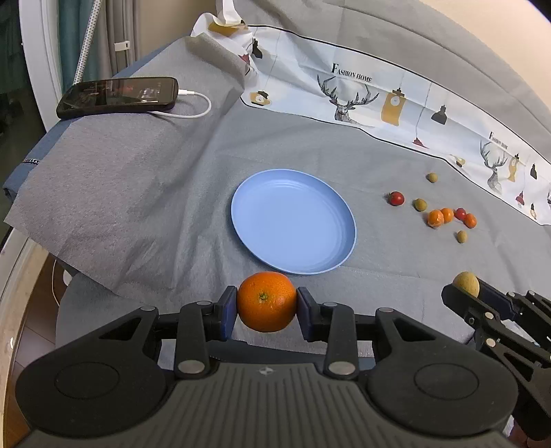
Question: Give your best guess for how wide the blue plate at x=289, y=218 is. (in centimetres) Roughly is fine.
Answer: 20

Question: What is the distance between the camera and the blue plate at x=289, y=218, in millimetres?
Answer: 401

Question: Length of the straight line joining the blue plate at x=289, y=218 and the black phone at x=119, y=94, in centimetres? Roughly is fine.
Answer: 31

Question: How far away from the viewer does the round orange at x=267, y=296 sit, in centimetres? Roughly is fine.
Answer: 13

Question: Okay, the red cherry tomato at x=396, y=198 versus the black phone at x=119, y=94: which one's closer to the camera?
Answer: black phone

